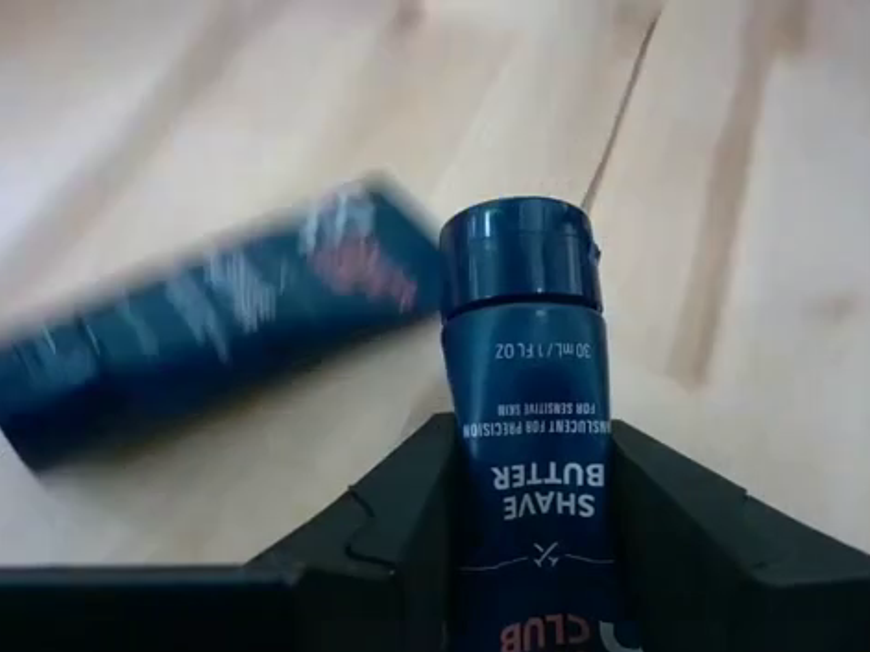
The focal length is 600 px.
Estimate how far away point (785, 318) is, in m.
0.167
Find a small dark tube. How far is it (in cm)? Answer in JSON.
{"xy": [324, 283], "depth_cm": 13.5}
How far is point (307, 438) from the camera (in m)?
0.133
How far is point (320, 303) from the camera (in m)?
0.132
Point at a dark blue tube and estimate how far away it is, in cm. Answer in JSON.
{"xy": [540, 615], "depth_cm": 8.0}
